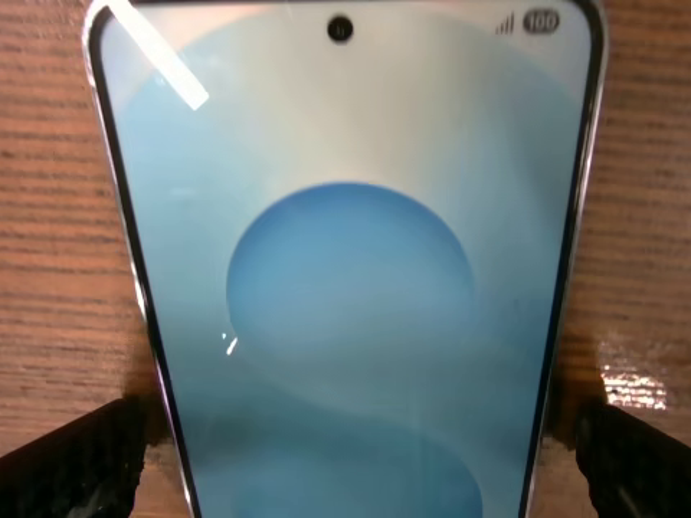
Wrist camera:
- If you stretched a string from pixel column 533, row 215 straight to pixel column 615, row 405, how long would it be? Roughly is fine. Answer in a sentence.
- Taking depth into account, pixel column 533, row 215 and pixel column 615, row 405 are 5 centimetres apart.
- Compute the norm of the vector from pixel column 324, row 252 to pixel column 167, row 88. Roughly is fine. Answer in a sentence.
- From pixel column 324, row 252 to pixel column 167, row 88 it is 3 centimetres.
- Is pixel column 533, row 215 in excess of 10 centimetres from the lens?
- No.
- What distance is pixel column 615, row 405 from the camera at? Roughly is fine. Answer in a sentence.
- Measured from the camera, pixel column 615, row 405 is 9 centimetres away.
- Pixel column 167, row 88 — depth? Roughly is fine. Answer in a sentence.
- From the viewpoint of this photo, pixel column 167, row 88 is 7 centimetres away.
